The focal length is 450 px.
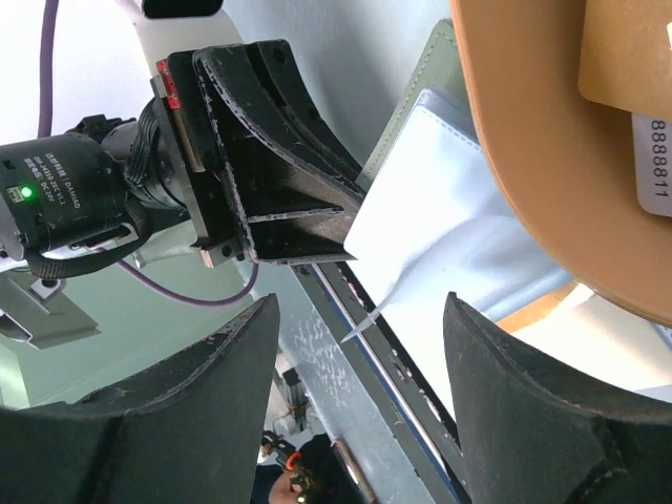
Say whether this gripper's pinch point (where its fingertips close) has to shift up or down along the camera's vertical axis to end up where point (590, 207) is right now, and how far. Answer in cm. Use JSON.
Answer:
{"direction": "up", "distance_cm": 2.6}

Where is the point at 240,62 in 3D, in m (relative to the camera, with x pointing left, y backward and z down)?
(0.041, -0.201, -0.083)

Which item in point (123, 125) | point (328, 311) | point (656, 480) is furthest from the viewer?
point (328, 311)

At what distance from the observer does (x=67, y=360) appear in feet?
4.922

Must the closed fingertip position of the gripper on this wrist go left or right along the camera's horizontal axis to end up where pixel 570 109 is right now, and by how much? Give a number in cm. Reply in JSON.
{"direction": "right", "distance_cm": 4.1}

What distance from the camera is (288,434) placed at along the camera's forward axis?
1099 millimetres

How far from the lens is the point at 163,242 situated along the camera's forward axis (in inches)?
33.20

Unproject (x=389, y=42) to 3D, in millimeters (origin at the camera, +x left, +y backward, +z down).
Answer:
(-21, -180, -84)

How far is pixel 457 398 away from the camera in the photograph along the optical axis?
122mm

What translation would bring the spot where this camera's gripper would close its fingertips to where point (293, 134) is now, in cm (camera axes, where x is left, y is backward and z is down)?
(2.7, -5.5, -6.9)

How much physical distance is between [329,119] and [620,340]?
18.8 centimetres

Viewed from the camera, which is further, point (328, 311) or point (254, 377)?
point (328, 311)

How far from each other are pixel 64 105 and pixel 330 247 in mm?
634

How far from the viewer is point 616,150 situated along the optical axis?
90mm

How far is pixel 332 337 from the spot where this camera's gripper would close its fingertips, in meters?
0.319

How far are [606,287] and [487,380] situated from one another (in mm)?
31

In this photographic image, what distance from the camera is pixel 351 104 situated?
22.9 cm

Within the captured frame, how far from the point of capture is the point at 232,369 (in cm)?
9.3

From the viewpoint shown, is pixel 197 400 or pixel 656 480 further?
pixel 197 400

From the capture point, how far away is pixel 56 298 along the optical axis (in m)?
0.974

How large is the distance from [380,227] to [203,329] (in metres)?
1.672

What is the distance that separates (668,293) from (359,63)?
17.1cm

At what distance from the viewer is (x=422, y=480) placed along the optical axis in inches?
14.92

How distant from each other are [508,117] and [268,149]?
0.138m

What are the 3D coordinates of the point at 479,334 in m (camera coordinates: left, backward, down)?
(-0.034, -0.105, 0.019)

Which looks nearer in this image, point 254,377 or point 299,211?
point 254,377

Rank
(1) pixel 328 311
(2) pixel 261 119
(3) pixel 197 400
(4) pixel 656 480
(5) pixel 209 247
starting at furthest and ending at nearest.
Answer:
1. (1) pixel 328 311
2. (5) pixel 209 247
3. (2) pixel 261 119
4. (3) pixel 197 400
5. (4) pixel 656 480
